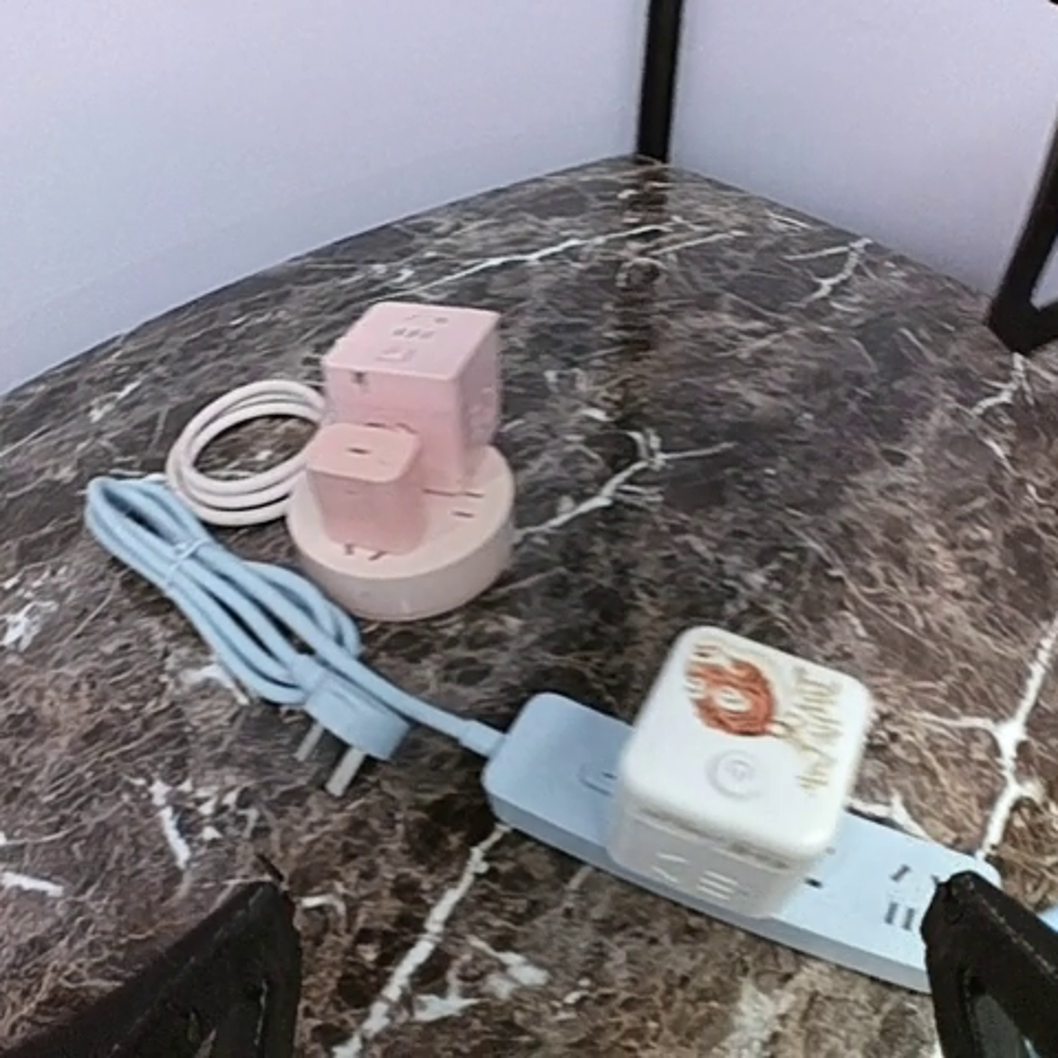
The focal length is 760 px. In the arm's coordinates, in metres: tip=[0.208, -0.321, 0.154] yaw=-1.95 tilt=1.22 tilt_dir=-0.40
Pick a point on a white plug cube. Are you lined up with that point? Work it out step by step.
White plug cube: pixel (743, 750)
Going straight down, the gripper lands at: (587, 1053)
Error right in the picture ≈ 0.034 m
Error up in the picture ≈ 0.062 m
Picture right, in the arm's axes = (cos(yaw), sin(yaw)) = (cos(-1.95), sin(-1.95)) = (-0.370, -0.929)
Picture up, in the arm's axes = (-sin(yaw), cos(yaw)) = (0.929, -0.370)
Move = error right × picture right + error up × picture up = 0.034 × (-0.370, -0.929) + 0.062 × (0.929, -0.370) = (0.045, -0.055) m
New position = tip + move = (0.208, -0.321) + (0.045, -0.055) = (0.253, -0.376) m
Distance to move = √(0.045² + (-0.055)²) = 0.071 m
Lined up (within 0.02 m)? 0.071 ≥ 0.02, so no
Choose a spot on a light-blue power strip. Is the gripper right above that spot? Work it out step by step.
Light-blue power strip: pixel (856, 915)
Going straight down, the gripper lands at: (587, 1053)
Error right in the picture ≈ 0.080 m
Error up in the picture ≈ 0.036 m
Picture right, in the arm's axes = (cos(yaw), sin(yaw)) = (cos(-1.95), sin(-1.95)) = (-0.370, -0.929)
Picture up, in the arm's axes = (-sin(yaw), cos(yaw)) = (0.929, -0.370)
Move = error right × picture right + error up × picture up = 0.080 × (-0.370, -0.929) + 0.036 × (0.929, -0.370) = (0.004, -0.088) m
New position = tip + move = (0.208, -0.321) + (0.004, -0.088) = (0.212, -0.409) m
Distance to move = √(0.004² + (-0.088)²) = 0.088 m
Lined up (within 0.02 m)? 0.088 ≥ 0.02, so no
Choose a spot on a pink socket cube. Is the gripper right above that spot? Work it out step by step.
Pink socket cube: pixel (415, 369)
Going straight down, the gripper lands at: (587, 1053)
Error right in the picture ≈ -0.074 m
Error up in the picture ≈ 0.217 m
Picture right, in the arm's axes = (cos(yaw), sin(yaw)) = (cos(-1.95), sin(-1.95)) = (-0.370, -0.929)
Picture up, in the arm's axes = (-sin(yaw), cos(yaw)) = (0.929, -0.370)
Move = error right × picture right + error up × picture up = -0.074 × (-0.370, -0.929) + 0.217 × (0.929, -0.370) = (0.229, -0.012) m
New position = tip + move = (0.208, -0.321) + (0.229, -0.012) = (0.437, -0.333) m
Distance to move = √(0.229² + (-0.012)²) = 0.229 m
Lined up (within 0.02 m)? 0.229 ≥ 0.02, so no
